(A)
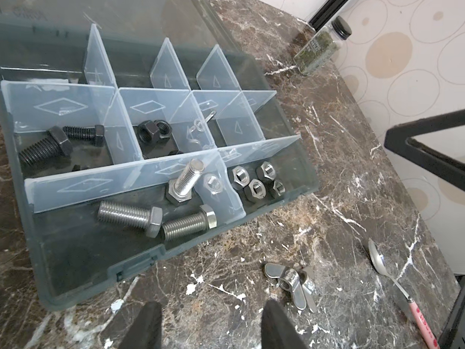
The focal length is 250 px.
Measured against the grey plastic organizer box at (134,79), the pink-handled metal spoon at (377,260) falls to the right in the image.
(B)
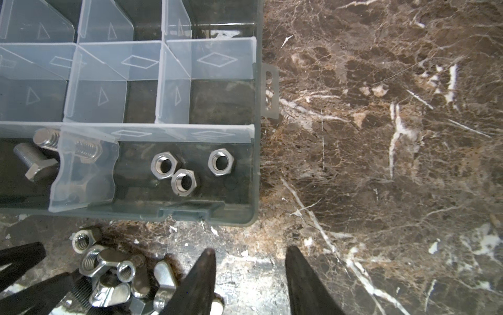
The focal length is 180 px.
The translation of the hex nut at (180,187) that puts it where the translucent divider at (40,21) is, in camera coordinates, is 14.1 cm left, 15.4 cm up and 0.3 cm forward.
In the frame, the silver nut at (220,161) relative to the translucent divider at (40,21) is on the right.
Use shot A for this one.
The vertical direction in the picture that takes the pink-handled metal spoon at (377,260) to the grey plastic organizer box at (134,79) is up.
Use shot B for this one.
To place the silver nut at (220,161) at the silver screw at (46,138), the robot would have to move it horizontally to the left in the image.
